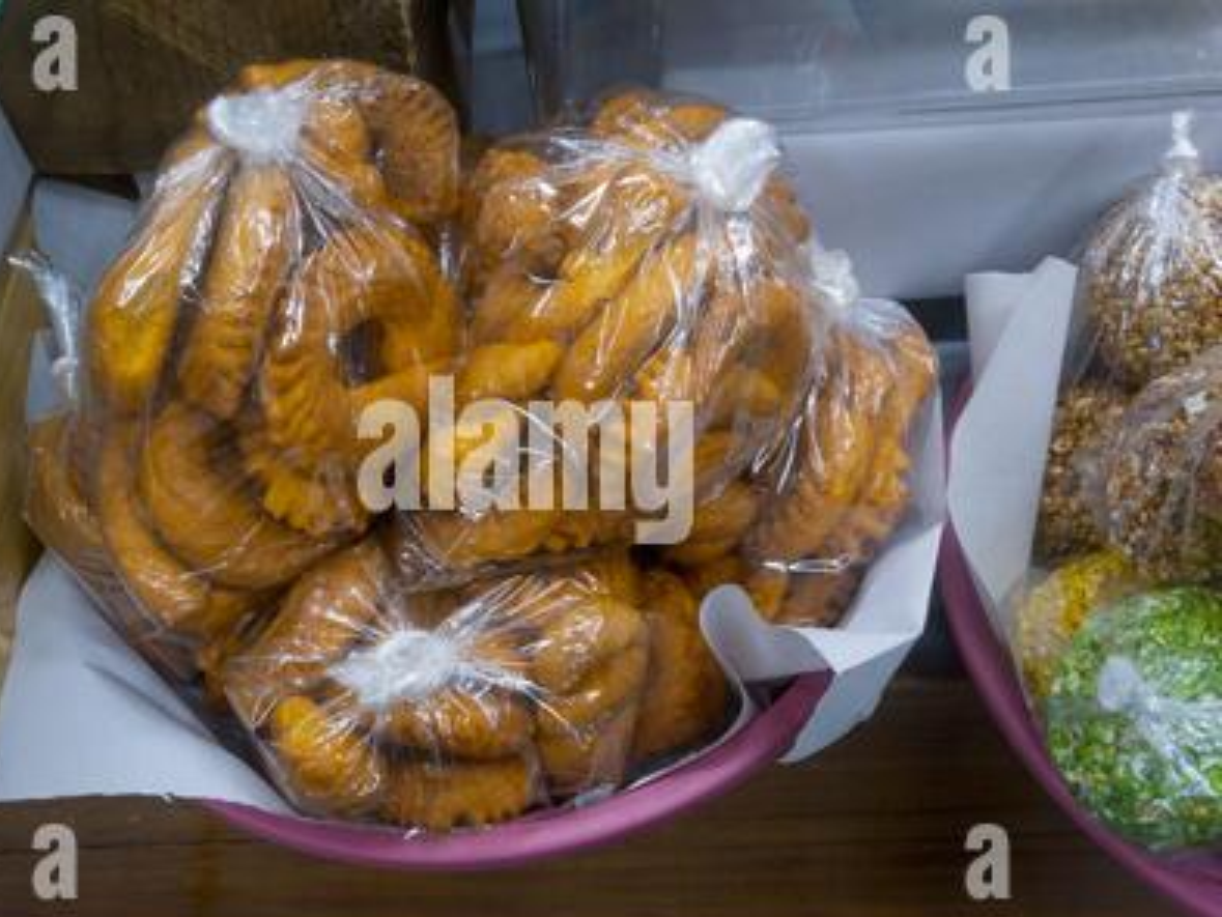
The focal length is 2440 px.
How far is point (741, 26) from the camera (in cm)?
101.2
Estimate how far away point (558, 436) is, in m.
0.867
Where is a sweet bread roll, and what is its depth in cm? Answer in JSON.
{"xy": [157, 278], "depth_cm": 87.4}
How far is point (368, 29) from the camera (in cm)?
94.9
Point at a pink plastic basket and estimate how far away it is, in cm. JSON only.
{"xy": [551, 825], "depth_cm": 89.9}
